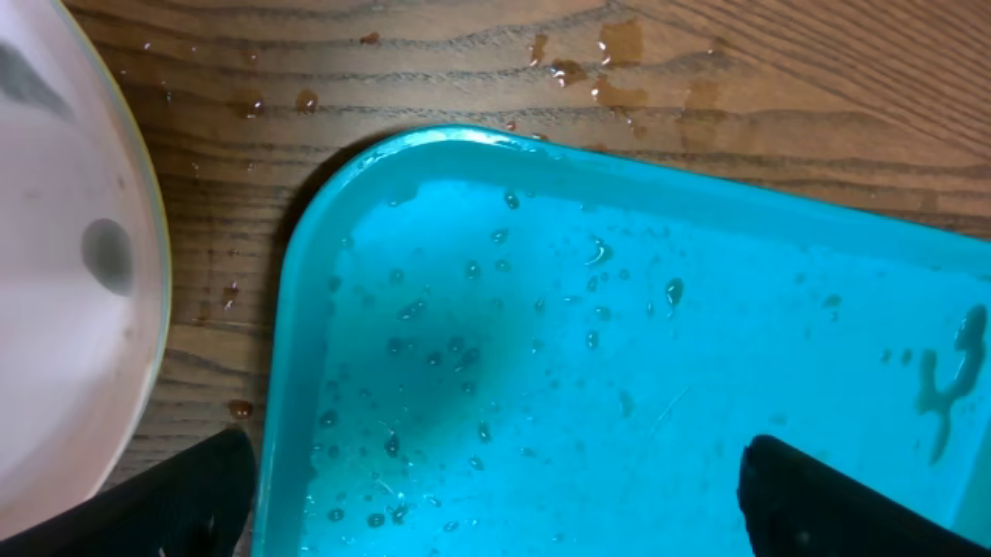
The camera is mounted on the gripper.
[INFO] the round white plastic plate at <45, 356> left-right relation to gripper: Left
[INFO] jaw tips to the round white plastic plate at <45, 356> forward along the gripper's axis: 0.03 m
